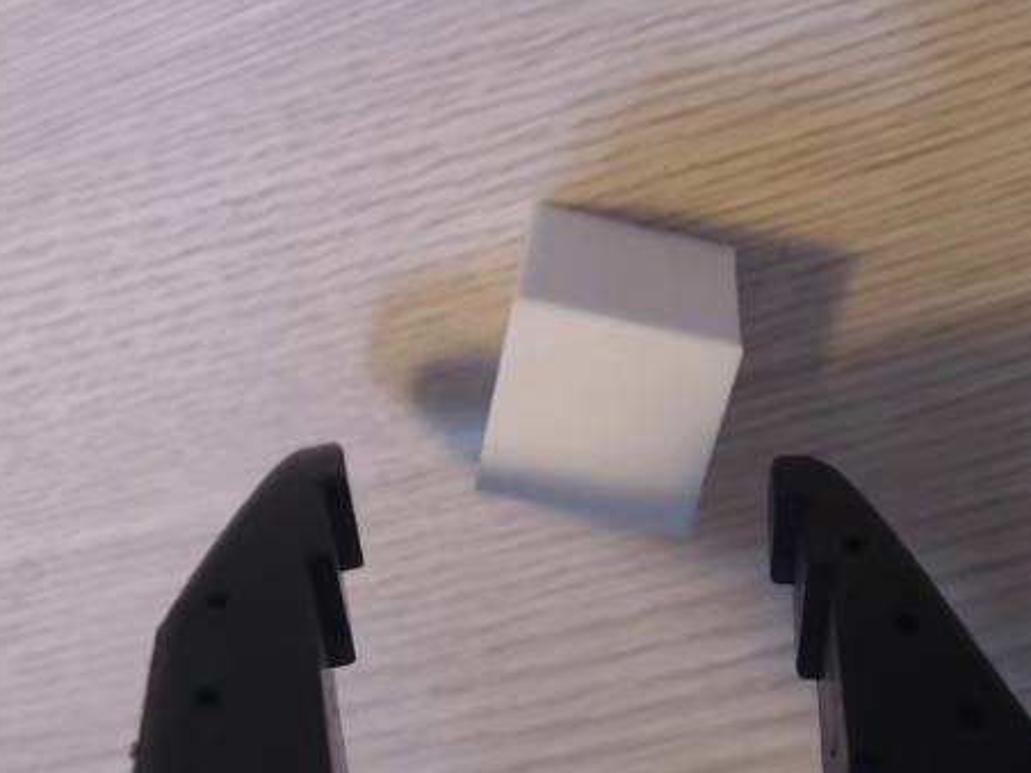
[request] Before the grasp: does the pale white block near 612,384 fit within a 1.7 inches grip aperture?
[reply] yep
